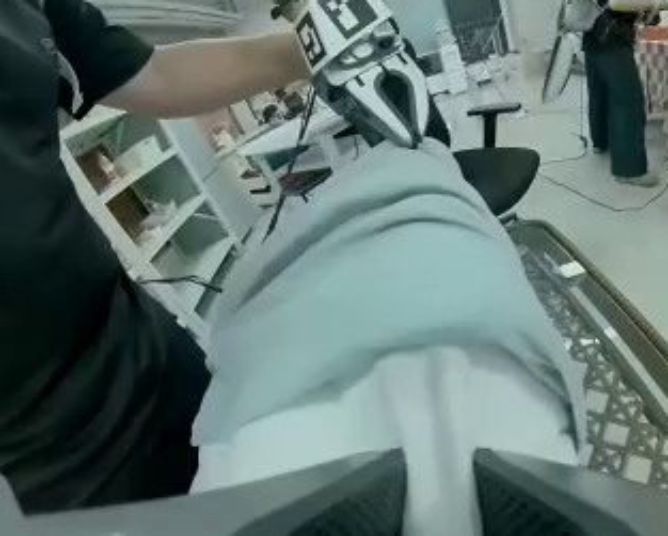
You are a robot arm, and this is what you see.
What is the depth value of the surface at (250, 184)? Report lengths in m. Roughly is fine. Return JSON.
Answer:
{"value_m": 3.62}
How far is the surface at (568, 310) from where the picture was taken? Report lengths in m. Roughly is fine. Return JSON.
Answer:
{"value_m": 0.35}
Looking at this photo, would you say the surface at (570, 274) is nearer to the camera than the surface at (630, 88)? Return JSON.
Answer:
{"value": true}
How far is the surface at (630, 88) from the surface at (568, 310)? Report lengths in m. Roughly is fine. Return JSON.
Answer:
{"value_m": 1.88}
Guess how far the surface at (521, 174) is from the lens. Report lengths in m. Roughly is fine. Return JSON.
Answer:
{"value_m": 1.04}
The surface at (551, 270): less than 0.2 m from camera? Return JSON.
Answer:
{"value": false}
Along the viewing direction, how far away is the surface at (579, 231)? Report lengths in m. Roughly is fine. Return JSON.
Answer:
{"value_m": 1.30}
